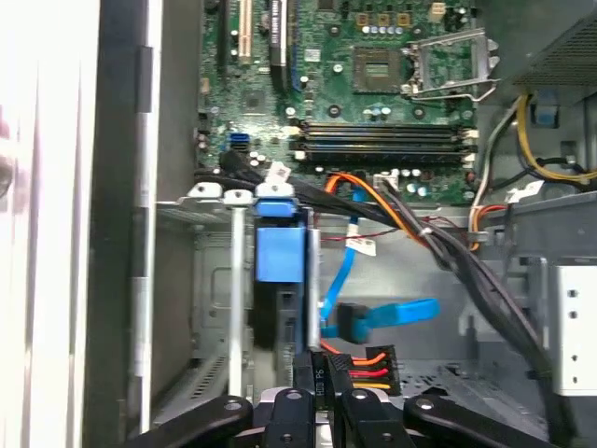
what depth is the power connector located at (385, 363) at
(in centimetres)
about 21.4 cm
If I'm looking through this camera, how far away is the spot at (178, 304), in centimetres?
about 28.4 cm
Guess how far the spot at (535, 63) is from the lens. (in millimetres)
about 265 mm
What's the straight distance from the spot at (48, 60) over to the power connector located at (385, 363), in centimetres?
about 39.7 cm
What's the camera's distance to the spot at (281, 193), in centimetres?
about 17.9 cm
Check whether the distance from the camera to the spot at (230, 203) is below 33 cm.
yes
